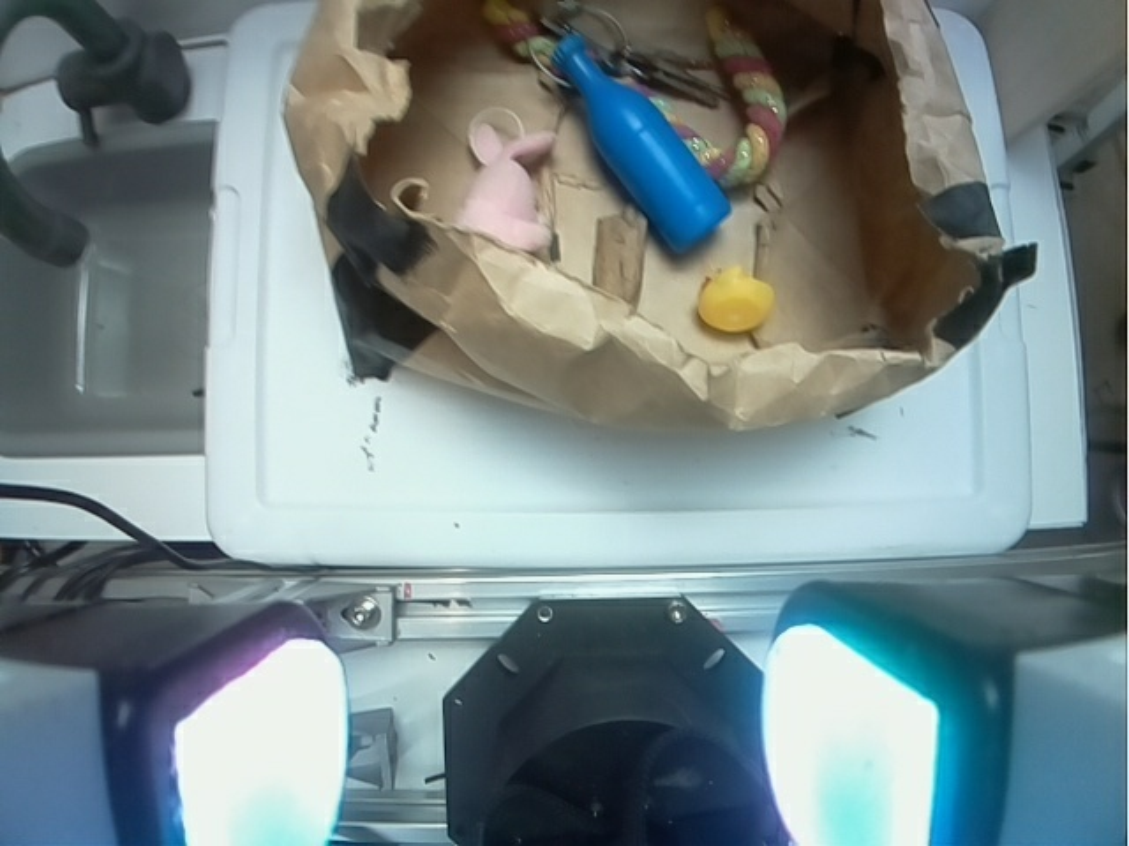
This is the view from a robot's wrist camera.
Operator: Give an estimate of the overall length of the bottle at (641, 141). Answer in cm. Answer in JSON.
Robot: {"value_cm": 11}
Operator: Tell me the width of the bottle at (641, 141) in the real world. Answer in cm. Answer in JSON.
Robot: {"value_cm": 3}
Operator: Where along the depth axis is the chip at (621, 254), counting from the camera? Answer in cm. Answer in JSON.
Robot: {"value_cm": 28}
